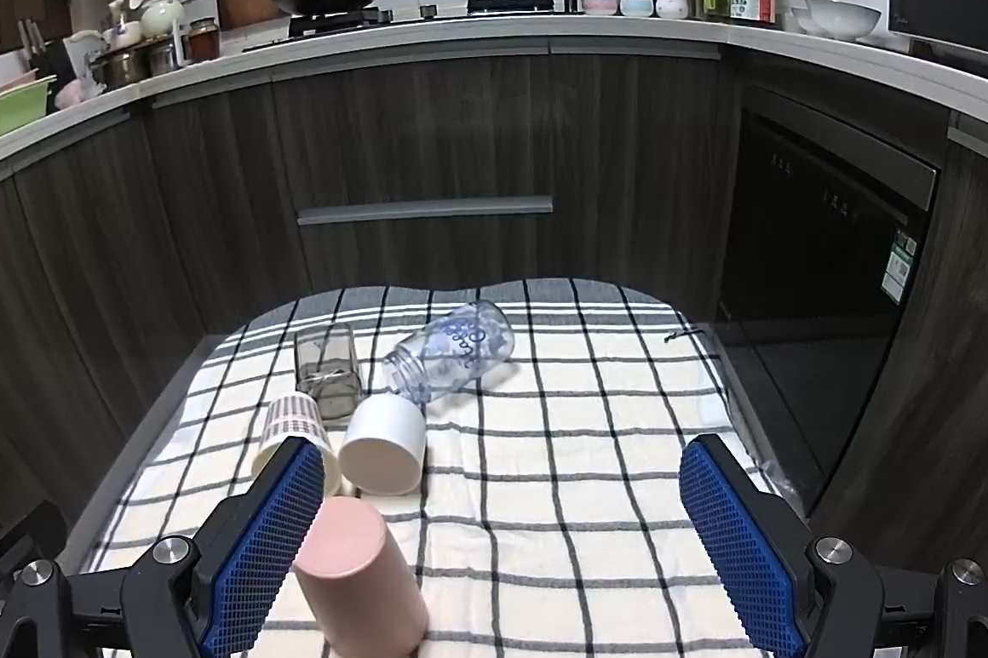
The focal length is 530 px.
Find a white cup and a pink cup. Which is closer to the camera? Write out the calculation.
White cup: pixel (381, 452), depth: about 38.4 cm
Pink cup: pixel (358, 582), depth: about 24.1 cm
Comparison: 24.1 < 38.4
Closer to the camera: pink cup
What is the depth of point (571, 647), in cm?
28.6
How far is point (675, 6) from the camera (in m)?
1.12
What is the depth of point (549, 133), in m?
1.05
